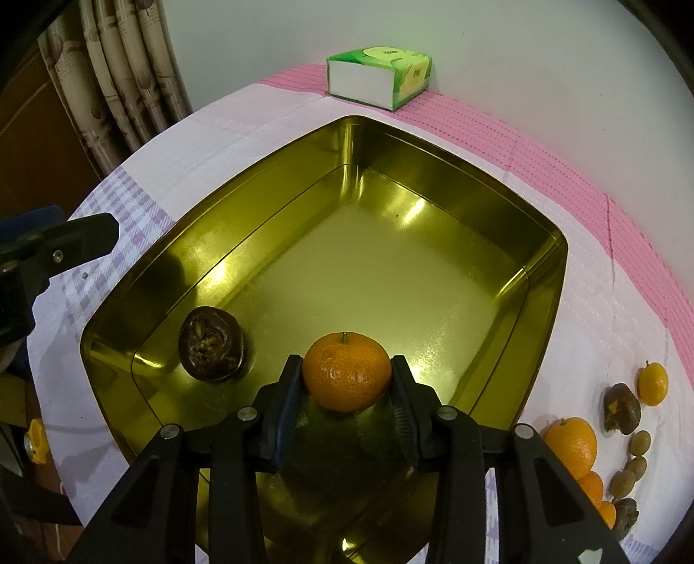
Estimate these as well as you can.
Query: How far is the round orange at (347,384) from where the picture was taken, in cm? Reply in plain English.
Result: The round orange at (347,384) sits 9.7 cm from the camera.
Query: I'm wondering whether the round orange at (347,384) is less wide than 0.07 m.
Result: yes
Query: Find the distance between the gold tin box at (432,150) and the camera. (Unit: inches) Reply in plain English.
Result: Along the camera's viewing axis, the gold tin box at (432,150) is 5.9 in out.
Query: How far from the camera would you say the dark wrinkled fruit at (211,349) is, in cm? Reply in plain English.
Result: The dark wrinkled fruit at (211,349) sits 11.6 cm from the camera.
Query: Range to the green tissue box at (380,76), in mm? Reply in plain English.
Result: The camera is separated from the green tissue box at (380,76) by 228 mm.
